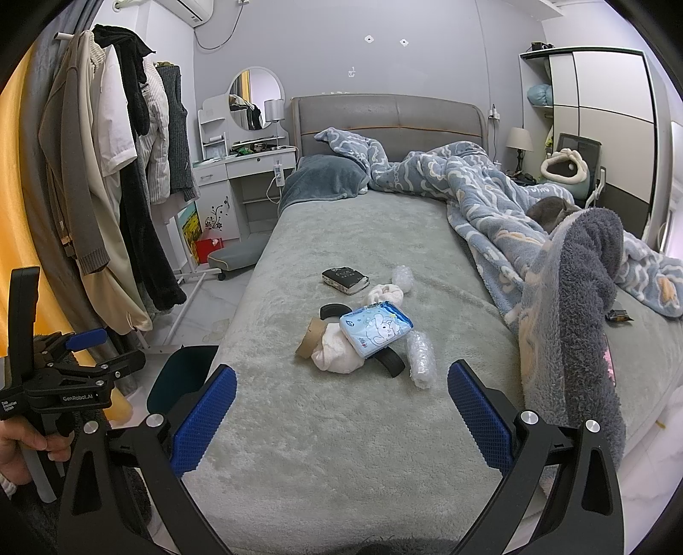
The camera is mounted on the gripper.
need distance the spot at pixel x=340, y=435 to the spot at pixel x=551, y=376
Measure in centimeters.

20.5 centimeters.

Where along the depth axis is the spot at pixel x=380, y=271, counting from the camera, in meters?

0.514 meters.

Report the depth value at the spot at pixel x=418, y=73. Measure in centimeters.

152.1 centimeters.

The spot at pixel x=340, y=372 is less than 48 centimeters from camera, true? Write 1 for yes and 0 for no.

1

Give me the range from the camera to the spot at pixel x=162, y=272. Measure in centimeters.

68.5 centimeters.

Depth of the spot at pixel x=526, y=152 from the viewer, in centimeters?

181.5 centimeters.

